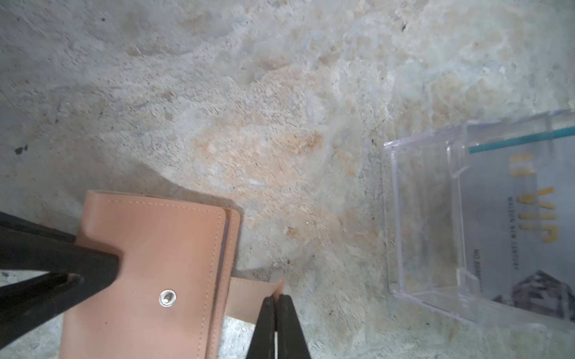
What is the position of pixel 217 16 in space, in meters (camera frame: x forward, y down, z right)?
(0.144, -0.119, -0.043)

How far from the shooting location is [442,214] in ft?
0.513

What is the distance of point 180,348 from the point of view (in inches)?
4.78

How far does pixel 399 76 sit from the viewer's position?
15.9cm

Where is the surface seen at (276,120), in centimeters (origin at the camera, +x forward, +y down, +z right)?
(14.5, -4.9, -0.1)

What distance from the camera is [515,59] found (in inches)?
6.79

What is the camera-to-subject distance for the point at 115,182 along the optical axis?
5.13 inches

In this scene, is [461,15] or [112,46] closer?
[112,46]

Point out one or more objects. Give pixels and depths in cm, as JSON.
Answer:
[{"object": "card holder", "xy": [149, 264], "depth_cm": 12.1}]

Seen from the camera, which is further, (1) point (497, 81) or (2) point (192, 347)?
(1) point (497, 81)

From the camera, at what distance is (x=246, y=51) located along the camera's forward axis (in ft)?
0.476

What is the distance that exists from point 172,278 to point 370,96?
183mm

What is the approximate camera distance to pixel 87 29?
133mm

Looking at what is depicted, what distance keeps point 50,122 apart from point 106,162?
0.135 feet

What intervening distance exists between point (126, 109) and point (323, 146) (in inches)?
5.35

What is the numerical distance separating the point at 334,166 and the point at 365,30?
10.5 cm

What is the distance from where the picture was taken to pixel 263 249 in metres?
0.139
